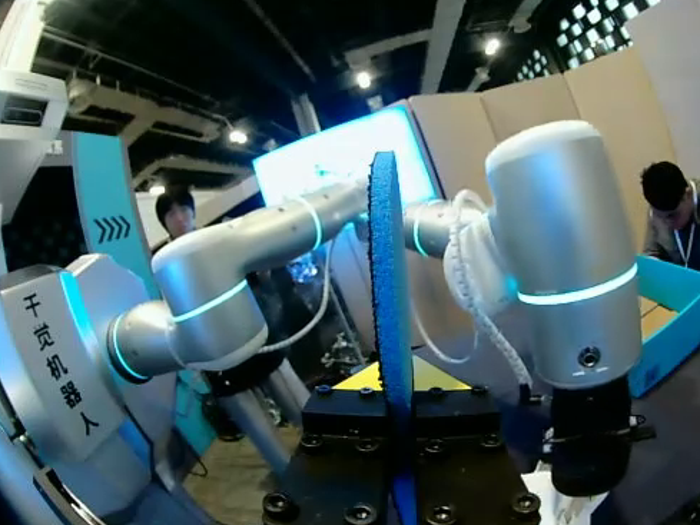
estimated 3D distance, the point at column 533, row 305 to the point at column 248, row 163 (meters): 5.90
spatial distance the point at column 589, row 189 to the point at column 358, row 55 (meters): 5.08
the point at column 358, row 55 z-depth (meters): 4.03
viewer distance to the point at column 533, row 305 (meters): 0.18
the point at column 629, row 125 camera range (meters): 1.31
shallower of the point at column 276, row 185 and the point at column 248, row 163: point at column 276, row 185
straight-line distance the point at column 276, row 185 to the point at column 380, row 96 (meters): 4.17
